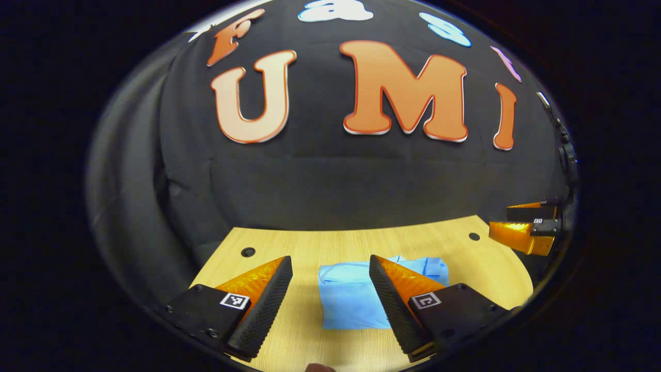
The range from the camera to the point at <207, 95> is 36.4 centimeters.
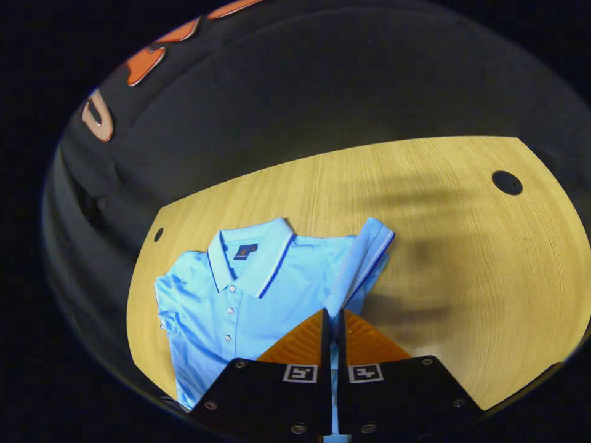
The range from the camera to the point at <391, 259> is 17.9 centimeters.
